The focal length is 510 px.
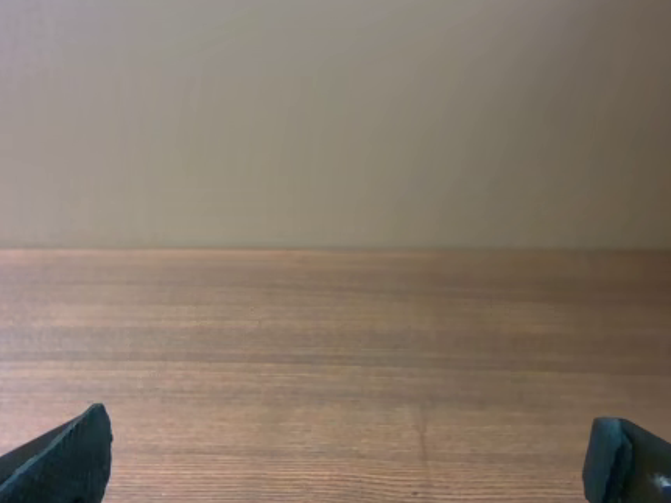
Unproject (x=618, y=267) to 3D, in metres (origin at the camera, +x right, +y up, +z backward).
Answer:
(0.337, -0.019, -0.583)

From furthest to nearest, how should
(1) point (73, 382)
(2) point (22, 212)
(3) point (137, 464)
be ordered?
1. (2) point (22, 212)
2. (1) point (73, 382)
3. (3) point (137, 464)

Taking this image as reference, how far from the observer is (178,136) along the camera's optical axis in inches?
22.97

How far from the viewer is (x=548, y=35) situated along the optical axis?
20.82 inches

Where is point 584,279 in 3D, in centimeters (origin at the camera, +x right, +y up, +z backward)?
(28.0, -3.2, -55.4)

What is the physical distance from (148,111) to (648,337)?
0.563 metres

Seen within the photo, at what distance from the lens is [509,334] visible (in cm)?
45.8

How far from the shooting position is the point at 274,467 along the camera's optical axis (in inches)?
12.69

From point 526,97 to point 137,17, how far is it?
42.6cm

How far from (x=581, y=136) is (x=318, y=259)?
1.111 ft

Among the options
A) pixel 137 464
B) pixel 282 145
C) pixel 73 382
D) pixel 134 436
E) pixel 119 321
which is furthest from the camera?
pixel 282 145

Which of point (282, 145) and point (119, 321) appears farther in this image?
point (282, 145)

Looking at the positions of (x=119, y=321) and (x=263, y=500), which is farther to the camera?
(x=119, y=321)

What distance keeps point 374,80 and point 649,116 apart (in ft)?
1.048

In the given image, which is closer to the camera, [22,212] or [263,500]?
[263,500]

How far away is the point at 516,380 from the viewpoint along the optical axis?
398mm

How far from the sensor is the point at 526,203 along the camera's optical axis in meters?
0.609

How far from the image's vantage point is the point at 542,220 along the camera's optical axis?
24.29 inches

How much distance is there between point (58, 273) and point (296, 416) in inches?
14.43

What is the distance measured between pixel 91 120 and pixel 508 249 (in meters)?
0.517

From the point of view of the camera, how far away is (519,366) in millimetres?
415

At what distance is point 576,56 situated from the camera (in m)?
0.537

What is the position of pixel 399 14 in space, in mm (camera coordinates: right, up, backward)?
(67, 247, -524)
